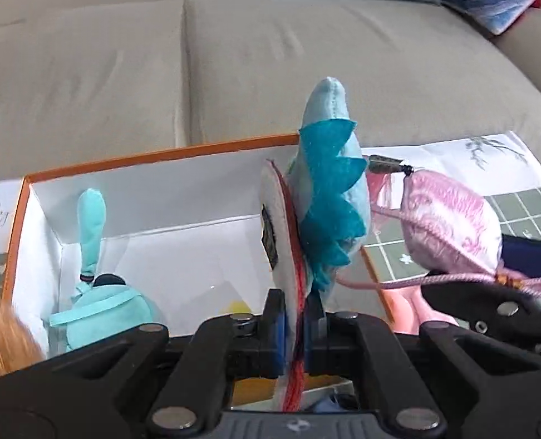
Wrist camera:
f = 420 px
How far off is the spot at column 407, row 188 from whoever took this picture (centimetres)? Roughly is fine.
16

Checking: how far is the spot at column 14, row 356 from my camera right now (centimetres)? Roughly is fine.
10

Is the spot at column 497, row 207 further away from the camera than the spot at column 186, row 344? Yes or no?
Yes.

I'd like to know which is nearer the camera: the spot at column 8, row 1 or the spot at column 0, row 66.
spot at column 0, row 66

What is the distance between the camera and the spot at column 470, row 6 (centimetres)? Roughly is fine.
84

